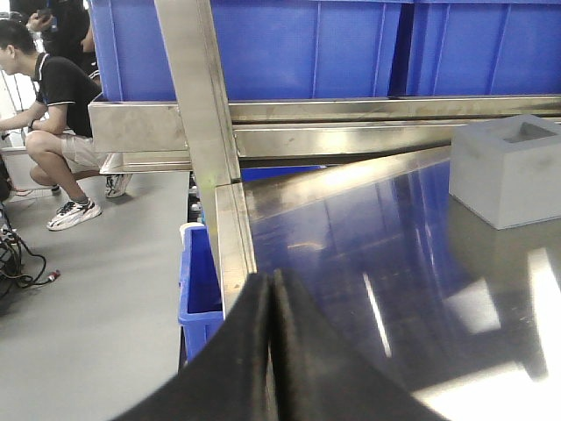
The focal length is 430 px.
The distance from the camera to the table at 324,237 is 18 in.
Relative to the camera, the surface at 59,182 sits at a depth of 89 in.
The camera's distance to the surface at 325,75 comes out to 27 in.
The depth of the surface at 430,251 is 16 in.
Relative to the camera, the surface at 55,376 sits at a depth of 55 in.
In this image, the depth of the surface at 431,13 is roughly 26 in.
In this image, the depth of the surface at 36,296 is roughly 71 in.
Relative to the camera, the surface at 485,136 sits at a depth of 17 in.
